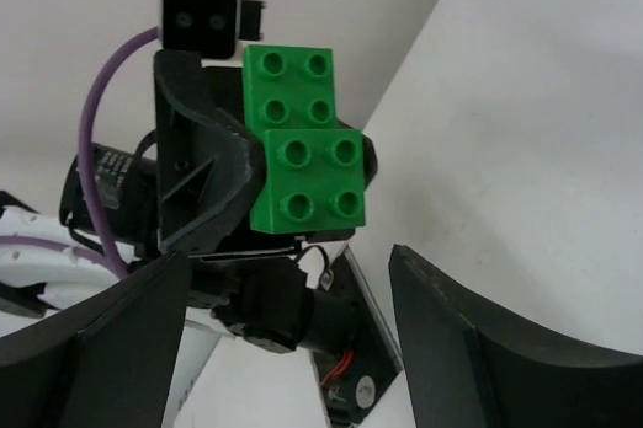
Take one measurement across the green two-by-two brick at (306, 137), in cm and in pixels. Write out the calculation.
Real size ~ 3.1 cm
Edge pixels: (262, 140), (360, 134)
Size in the image = sqrt((360 - 262)**2 + (140 - 134)**2) = 98 px
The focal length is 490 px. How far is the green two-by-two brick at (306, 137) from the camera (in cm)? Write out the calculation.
Distance = focal length * real size / size in the image = 490 * 3.1 / 98 = 15.5 cm
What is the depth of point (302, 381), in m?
0.586
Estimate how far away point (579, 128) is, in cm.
35.7
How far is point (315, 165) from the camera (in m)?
0.151
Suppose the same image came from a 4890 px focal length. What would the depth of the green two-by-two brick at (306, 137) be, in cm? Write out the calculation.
Distance = focal length * real size / size in the image = 4890 * 3.1 / 98 = 154.7 cm
